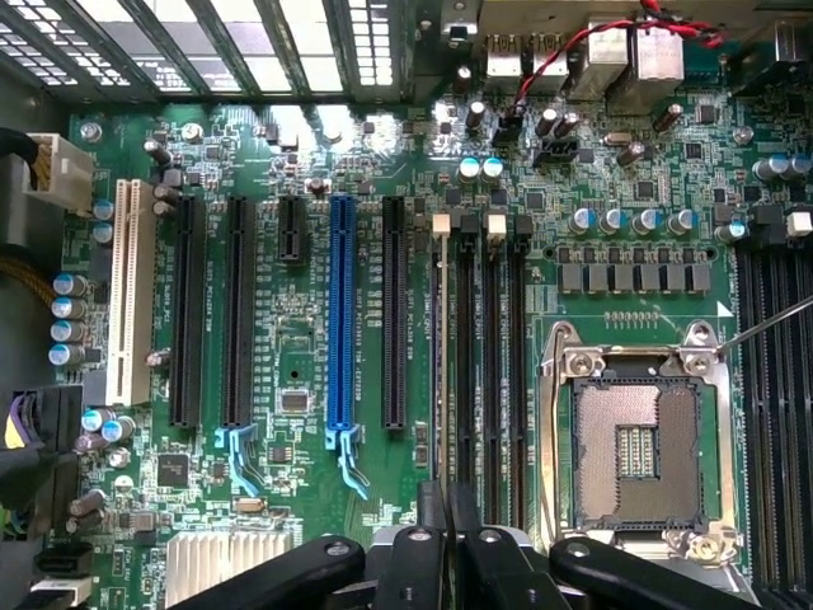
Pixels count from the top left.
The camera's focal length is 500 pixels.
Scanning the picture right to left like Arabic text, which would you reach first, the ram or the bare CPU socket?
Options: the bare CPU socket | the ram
the bare CPU socket
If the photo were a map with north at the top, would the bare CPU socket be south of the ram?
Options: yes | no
yes
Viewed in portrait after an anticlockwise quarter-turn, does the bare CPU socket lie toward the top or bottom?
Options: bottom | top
top
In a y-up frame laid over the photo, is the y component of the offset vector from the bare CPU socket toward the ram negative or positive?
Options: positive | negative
positive
